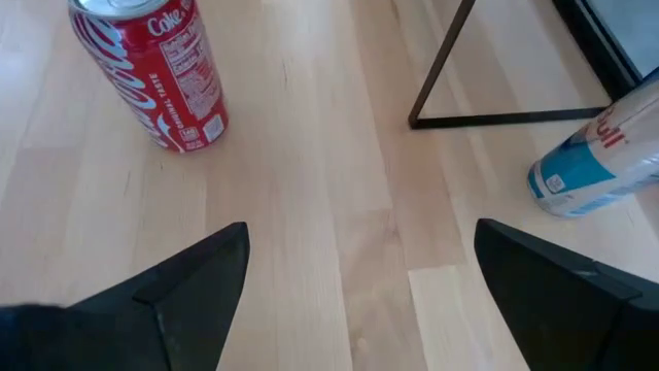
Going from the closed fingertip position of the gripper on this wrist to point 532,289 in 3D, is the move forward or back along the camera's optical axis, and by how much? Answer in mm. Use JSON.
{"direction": "back", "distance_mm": 30}

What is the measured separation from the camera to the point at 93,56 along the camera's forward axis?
178 mm

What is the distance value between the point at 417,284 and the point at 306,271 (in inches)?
3.06

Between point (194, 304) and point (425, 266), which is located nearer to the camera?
point (194, 304)

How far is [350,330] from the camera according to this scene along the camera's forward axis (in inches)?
8.52

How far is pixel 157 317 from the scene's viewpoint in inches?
2.40

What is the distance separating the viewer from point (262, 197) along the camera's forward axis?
252 millimetres

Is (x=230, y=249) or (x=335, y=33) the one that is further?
(x=335, y=33)

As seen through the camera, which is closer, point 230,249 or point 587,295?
point 587,295

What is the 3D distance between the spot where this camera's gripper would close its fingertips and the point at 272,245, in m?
0.139

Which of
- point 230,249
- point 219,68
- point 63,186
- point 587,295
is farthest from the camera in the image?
point 219,68

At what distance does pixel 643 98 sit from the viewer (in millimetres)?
183

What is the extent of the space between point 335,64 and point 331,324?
0.228 meters

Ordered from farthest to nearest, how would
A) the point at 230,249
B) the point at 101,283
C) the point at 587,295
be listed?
the point at 101,283
the point at 230,249
the point at 587,295

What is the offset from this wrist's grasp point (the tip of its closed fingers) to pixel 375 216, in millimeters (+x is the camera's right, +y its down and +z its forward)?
(23, 5, 143)

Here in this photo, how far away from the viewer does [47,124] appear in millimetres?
264

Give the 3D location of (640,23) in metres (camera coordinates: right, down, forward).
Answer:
(0.326, -0.170, 0.350)

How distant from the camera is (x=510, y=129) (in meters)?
0.301

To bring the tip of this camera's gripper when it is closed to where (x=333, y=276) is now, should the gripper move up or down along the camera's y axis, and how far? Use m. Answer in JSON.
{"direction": "down", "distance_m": 0.044}

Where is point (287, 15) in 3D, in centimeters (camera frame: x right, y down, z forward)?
(-4.4, -17.3, 34.2)

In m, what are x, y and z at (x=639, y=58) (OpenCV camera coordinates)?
(0.303, -0.124, 0.326)

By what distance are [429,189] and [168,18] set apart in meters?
0.208

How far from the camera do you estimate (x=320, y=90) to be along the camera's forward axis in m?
0.302

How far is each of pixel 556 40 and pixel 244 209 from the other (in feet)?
1.220

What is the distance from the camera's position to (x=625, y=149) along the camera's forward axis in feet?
0.640

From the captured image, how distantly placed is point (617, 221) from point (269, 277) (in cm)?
27.8

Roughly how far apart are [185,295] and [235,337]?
159 millimetres
